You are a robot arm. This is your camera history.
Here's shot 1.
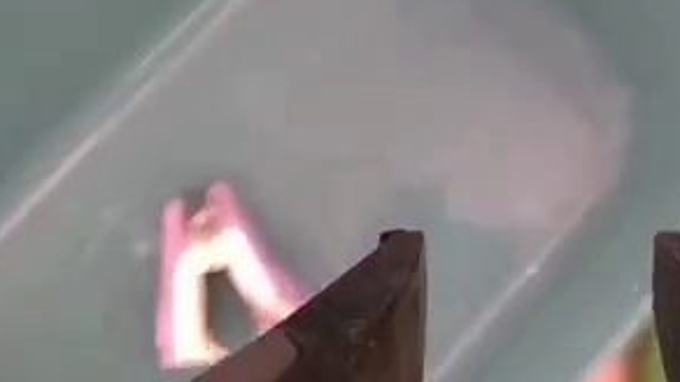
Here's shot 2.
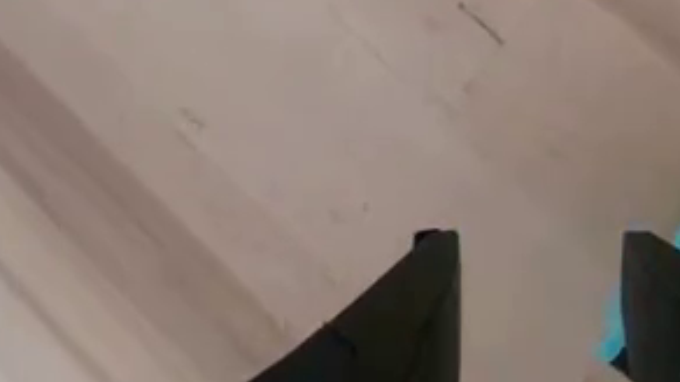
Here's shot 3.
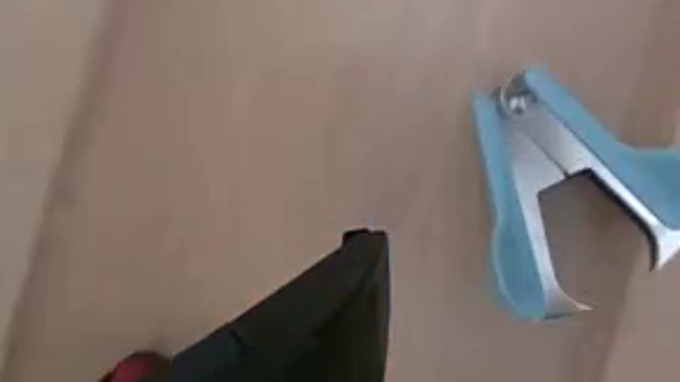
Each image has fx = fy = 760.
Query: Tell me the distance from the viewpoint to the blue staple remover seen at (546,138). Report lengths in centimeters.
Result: 16.8
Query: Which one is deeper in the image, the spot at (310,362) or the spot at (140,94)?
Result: spot at (140,94)
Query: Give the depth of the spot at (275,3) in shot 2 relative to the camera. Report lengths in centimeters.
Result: 19.5
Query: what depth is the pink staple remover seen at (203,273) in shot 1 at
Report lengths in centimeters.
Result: 25.3
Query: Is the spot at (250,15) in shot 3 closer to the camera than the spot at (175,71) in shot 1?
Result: yes
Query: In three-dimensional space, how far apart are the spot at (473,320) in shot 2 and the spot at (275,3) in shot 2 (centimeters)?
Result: 9.3
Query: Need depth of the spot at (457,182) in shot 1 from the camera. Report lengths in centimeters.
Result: 26.0
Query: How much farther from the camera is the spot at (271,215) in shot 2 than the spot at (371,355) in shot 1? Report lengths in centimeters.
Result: 12.7
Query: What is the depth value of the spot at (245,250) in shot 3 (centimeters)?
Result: 18.3
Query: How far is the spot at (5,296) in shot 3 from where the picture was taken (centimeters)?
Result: 18.4
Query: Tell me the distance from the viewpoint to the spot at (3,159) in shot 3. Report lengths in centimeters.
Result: 18.0
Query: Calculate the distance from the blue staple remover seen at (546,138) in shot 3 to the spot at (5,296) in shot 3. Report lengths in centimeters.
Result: 12.5
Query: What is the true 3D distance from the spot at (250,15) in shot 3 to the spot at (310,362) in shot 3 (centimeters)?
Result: 12.0
